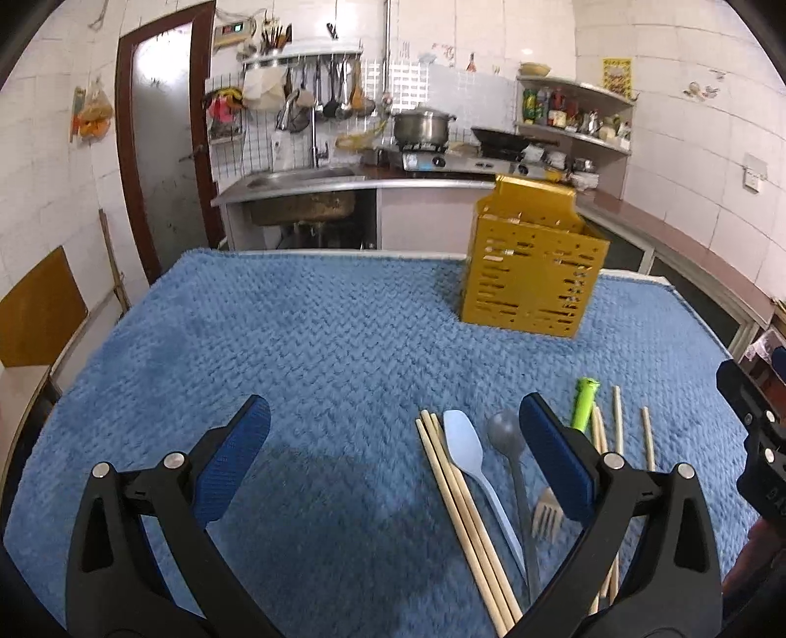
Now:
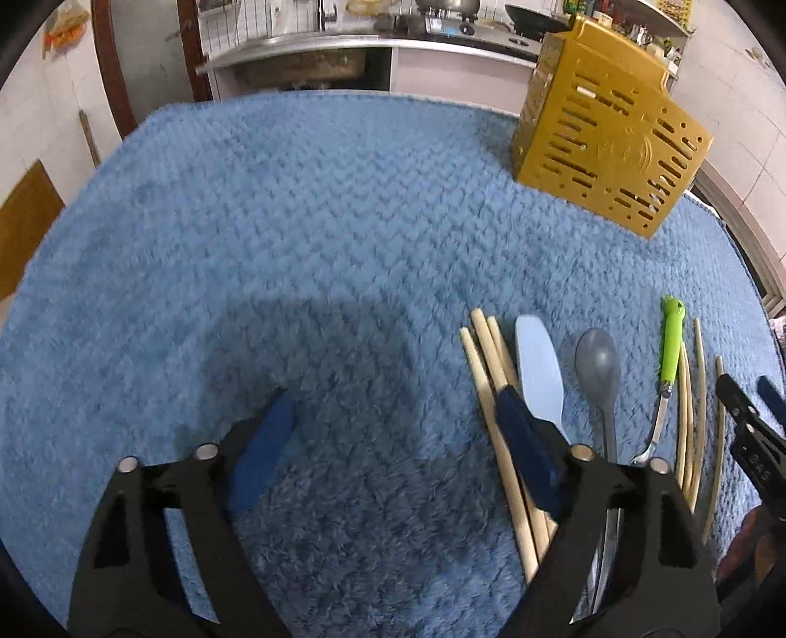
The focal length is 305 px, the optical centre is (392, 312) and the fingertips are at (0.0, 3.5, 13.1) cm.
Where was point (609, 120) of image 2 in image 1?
[518, 264]
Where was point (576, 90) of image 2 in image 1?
[490, 251]
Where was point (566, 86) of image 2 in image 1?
[482, 249]
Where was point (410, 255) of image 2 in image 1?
[385, 383]
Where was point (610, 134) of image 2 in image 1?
[521, 274]
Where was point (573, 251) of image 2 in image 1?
[498, 364]
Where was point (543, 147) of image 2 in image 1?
[474, 295]
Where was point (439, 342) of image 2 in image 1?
[402, 429]
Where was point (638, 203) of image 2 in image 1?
[555, 315]
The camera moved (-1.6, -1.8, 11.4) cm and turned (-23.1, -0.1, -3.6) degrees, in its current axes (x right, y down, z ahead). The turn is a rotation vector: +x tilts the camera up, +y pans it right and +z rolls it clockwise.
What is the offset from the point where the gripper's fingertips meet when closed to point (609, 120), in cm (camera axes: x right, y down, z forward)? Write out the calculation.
Match in image 1: (518, 264)
Lens distortion: too large to triangulate
Depth by eye ≈ 14.2 cm
Right of the camera ≈ 15.6 cm
Down from the camera ≈ -13.8 cm
From the fingertips = (right, down, depth) - fingertips = (15.6, -13.8, 14.2) - (0.0, 3.5, 13.1) = (15.6, -17.3, 1.1) cm
Would the fingertips close on that exact spot? no
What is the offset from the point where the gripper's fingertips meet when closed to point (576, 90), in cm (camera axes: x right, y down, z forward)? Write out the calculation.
Match in image 1: (490, 251)
Lens distortion: too large to triangulate
Depth by eye ≈ 13.6 cm
Right of the camera ≈ 12.6 cm
Down from the camera ≈ -15.2 cm
From the fingertips = (right, down, depth) - fingertips = (12.6, -15.2, 13.6) - (0.0, 3.5, 13.1) = (12.6, -18.7, 0.5) cm
Would the fingertips close on that exact spot? no
